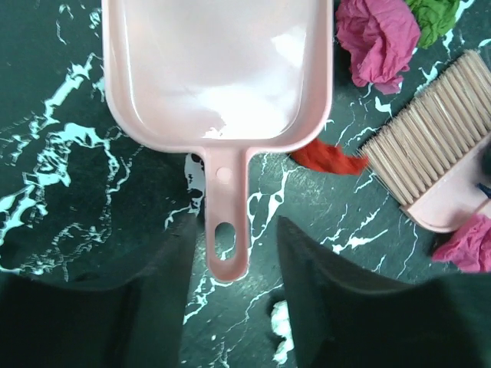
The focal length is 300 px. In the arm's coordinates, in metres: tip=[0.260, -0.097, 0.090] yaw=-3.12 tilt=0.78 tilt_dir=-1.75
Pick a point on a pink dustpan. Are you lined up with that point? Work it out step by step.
Pink dustpan: pixel (224, 80)
Going straight down, the gripper lands at: (228, 213)
Error right in the image ≈ 0.004 m
Error up in the image ≈ 0.083 m
Image right, in the arm's axes = (cos(yaw), sin(yaw)) = (cos(-3.12), sin(-3.12)) = (-1.000, -0.022)
Image up, in the arm's axes = (-sin(yaw), cos(yaw)) = (0.022, -1.000)
Move = error right × image right + error up × image up = 0.004 × (-1.000, -0.022) + 0.083 × (0.022, -1.000) = (-0.002, -0.083) m
Goal = tip + move = (0.260, -0.097) + (-0.002, -0.083) = (0.258, -0.180) m
Length of the move = √((-0.002)² + (-0.083)²) = 0.083 m
Lined up (within 0.02 m)? 0.083 ≥ 0.02, so no
